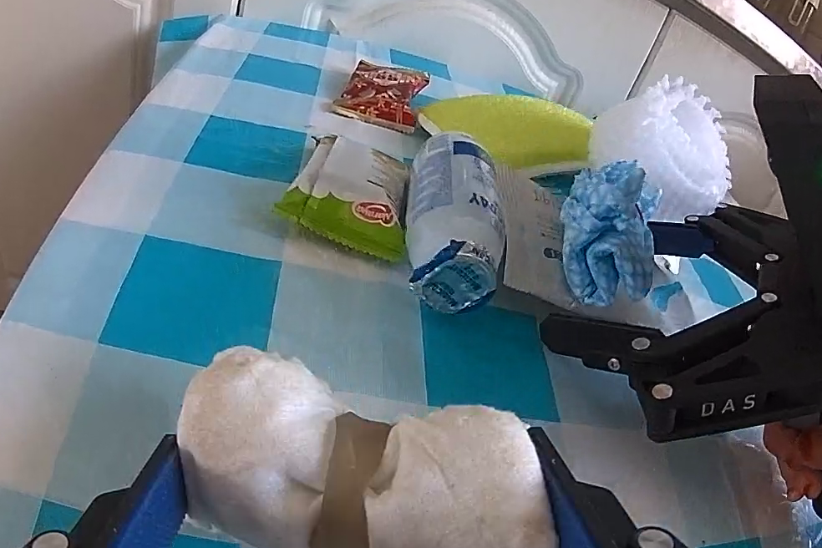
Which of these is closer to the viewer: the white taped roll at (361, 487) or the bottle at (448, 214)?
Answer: The white taped roll.
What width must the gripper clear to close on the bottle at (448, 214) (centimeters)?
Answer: 3.9 centimeters.
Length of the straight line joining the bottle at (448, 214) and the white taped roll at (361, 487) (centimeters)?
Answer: 12.5 centimeters.
